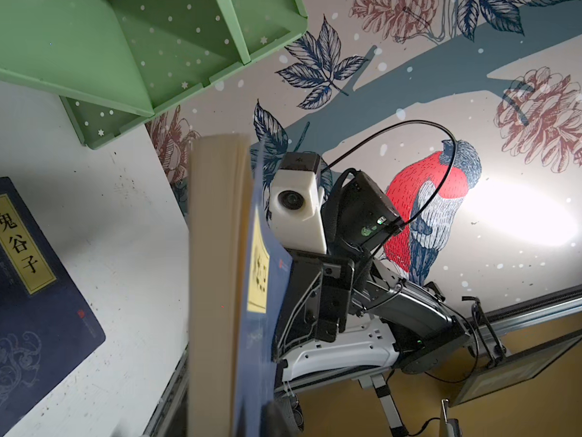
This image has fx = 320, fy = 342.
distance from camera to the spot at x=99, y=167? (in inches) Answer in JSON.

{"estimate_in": 18.5}

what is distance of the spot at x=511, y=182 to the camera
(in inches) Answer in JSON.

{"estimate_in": 32.2}

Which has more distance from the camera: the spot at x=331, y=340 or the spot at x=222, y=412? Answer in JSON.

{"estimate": "spot at x=331, y=340"}

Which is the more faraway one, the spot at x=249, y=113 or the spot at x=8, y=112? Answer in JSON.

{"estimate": "spot at x=249, y=113"}

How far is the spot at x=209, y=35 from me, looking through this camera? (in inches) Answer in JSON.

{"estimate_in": 17.1}

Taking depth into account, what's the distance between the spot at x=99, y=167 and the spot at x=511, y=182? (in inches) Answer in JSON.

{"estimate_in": 33.1}

